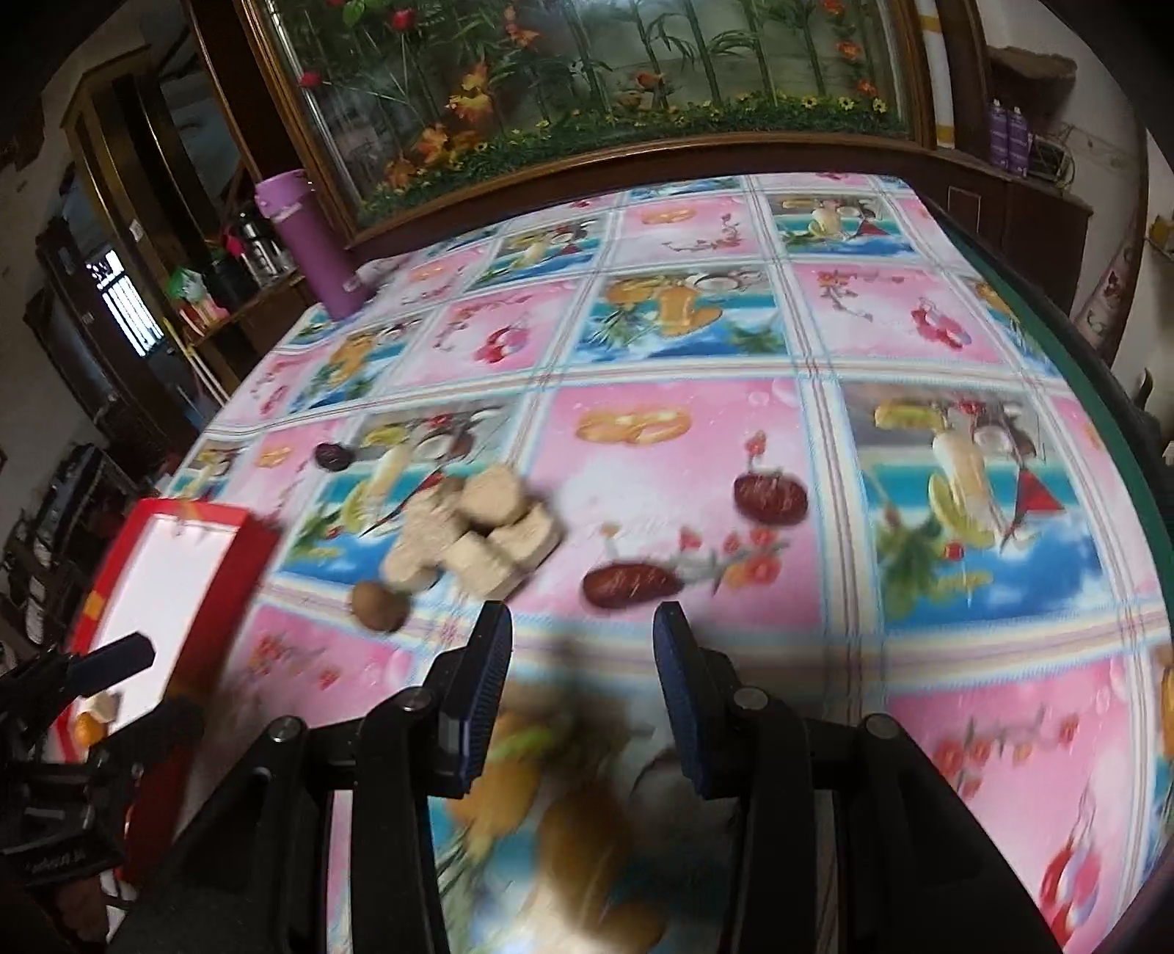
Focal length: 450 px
If this image were split down the middle into two tiles, which tile would hold the brown round fruit at (376, 607), left or right? Left.
Where should a robot be, left or right of the brown round fruit at (376, 607), to pull it away from the side edge of the picture it's nearest? Right.
